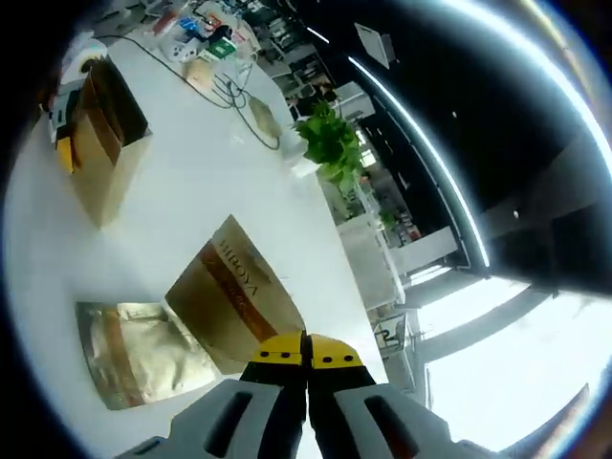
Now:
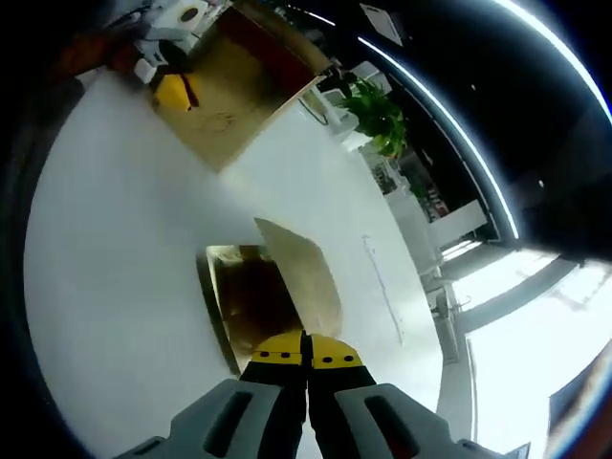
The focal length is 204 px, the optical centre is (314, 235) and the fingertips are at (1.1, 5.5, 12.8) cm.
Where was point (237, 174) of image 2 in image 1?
[124, 226]
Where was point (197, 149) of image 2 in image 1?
[85, 205]
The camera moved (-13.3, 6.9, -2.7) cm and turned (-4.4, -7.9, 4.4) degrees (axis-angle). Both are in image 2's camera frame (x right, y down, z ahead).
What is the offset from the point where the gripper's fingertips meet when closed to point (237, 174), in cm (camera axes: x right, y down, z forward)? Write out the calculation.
Match in image 1: (124, 226)
Lens distortion: too large to triangulate
Depth ≈ 23.5 cm
Right of the camera ≈ -9.7 cm
Down from the camera ≈ -7.6 cm
Offset = (right, down, depth) − fingertips = (-9.7, -7.6, 23.5) − (1.1, 5.5, 12.8) = (-10.8, -13.1, 10.7) cm
Is that point where the fingertips would close? no
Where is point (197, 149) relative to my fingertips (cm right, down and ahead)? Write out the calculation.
Match in image 1: (85, 205)
Lens distortion: too large to triangulate
Depth ≈ 18.2 cm
Right of the camera ≈ -12.9 cm
Down from the camera ≈ -9.4 cm
Offset = (right, down, depth) − fingertips = (-12.9, -9.4, 18.2) − (1.1, 5.5, 12.8) = (-14.0, -14.9, 5.4) cm
Is that point where the fingertips would close? no
